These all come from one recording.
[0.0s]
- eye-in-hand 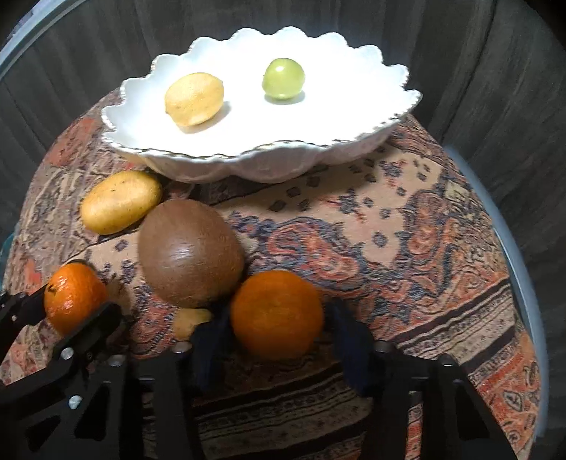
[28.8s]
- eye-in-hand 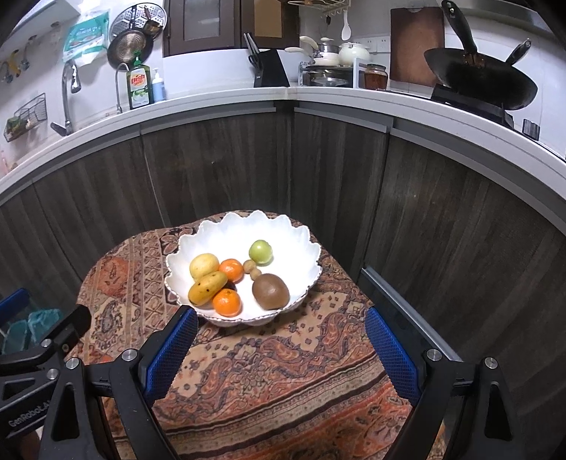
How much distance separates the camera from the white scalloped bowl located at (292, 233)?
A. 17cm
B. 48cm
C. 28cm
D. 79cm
B
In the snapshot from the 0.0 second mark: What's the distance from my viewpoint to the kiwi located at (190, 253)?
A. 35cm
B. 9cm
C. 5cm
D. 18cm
B
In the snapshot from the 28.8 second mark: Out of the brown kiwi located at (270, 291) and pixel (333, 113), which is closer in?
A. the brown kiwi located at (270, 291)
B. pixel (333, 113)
A
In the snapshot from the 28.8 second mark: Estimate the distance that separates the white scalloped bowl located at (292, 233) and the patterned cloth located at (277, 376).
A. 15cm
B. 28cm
B
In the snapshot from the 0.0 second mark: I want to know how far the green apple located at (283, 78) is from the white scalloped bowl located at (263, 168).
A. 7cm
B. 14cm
B
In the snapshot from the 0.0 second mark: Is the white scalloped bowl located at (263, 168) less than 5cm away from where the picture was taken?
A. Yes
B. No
B
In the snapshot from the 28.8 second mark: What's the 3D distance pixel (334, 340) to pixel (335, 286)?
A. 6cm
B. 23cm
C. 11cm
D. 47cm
C
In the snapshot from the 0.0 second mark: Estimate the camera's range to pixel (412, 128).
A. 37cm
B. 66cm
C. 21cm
C
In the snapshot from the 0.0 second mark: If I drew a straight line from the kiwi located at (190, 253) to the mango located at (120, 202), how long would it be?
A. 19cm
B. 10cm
B
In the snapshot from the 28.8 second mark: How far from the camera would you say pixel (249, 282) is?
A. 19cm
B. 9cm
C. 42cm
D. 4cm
C
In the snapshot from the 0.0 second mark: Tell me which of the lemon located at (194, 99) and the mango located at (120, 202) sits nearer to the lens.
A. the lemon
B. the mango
B
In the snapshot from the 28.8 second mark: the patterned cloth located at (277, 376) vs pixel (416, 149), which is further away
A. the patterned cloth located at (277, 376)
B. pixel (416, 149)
B
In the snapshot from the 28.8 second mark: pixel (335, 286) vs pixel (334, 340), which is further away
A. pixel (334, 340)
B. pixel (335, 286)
B
